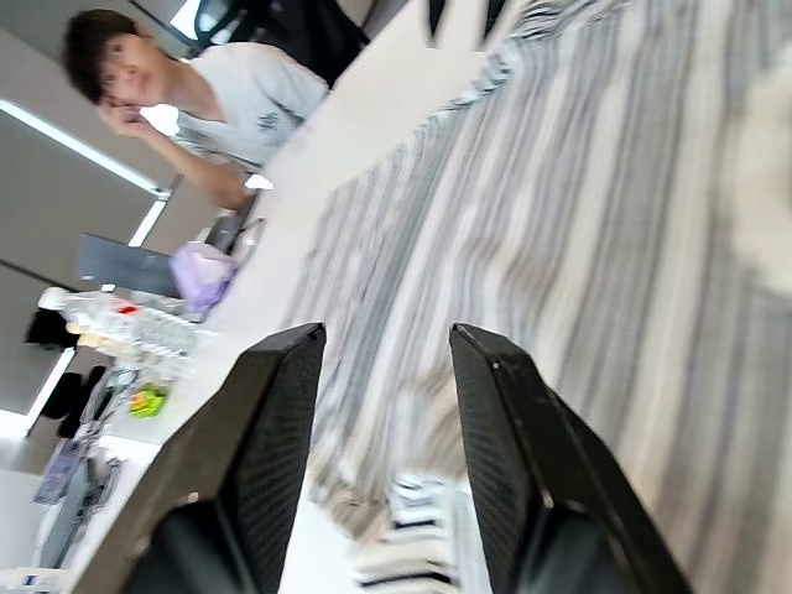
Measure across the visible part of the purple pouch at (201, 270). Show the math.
Physical span ≈ 11.2 cm
Endpoints: (184, 299), (214, 248)
Span in pixels = √((214 − 184)² + (299 − 248)²) = 59 px
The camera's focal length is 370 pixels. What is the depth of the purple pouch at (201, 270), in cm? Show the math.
Depth = focal length × physical span / span in pixels = 370 × 11.2 / 59 = 70.2 cm
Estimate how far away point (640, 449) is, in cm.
12.7
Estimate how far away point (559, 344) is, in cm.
16.5
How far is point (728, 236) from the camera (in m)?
0.137
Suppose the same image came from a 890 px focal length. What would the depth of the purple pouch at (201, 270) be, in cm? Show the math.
Depth = focal length × physical span / span in pixels = 890 × 11.2 / 59 = 168.9 cm
